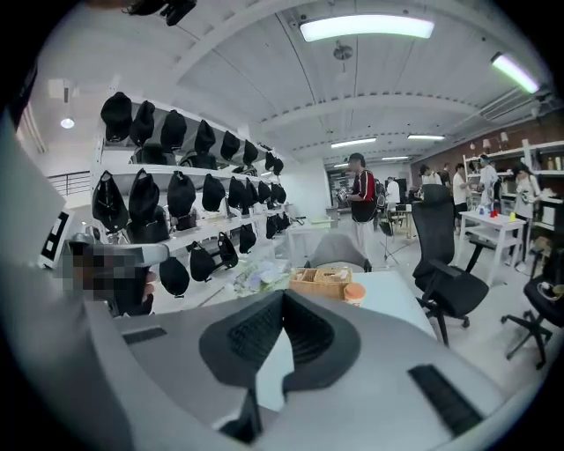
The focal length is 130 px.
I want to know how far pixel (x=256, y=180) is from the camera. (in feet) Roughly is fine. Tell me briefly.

The picture puts pixel (x=256, y=180) at a depth of 5 feet.

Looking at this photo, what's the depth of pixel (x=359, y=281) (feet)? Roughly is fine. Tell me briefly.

The distance between the lens and pixel (x=359, y=281) is 2 feet.

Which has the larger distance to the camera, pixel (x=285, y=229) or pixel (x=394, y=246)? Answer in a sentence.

Given pixel (x=285, y=229) and pixel (x=394, y=246), the farther one from the lens is pixel (x=394, y=246).

